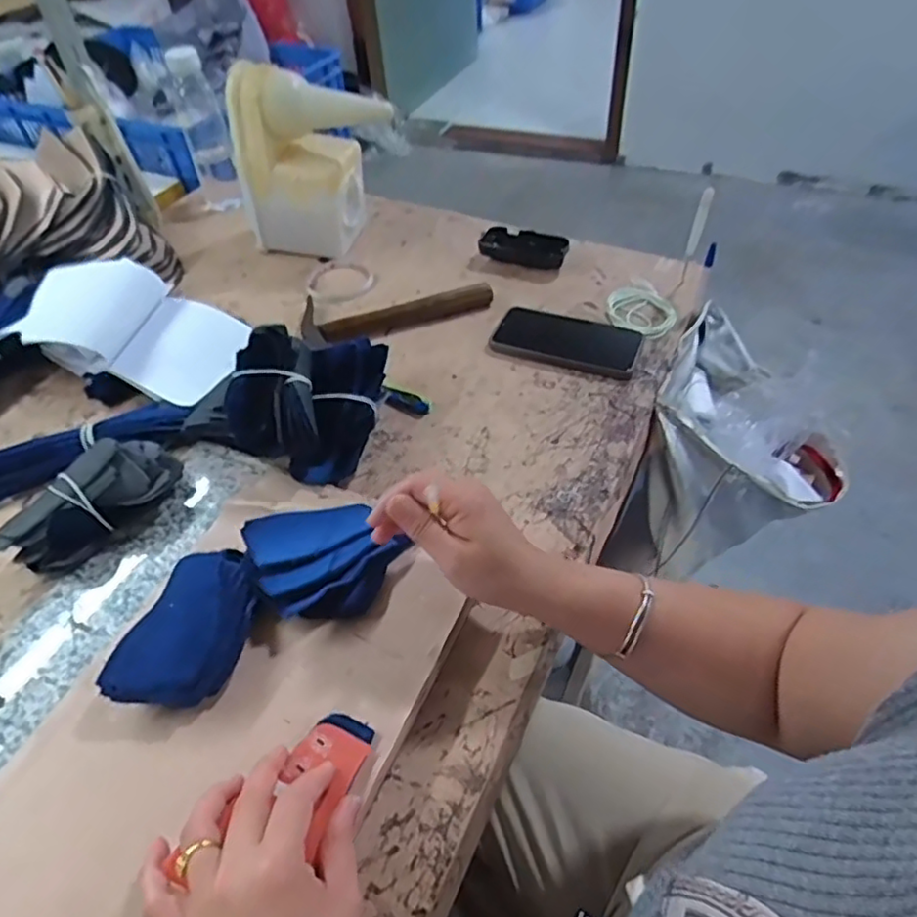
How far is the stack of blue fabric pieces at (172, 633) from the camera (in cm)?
43.1
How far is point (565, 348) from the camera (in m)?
0.681
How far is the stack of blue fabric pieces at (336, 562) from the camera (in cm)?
47.1
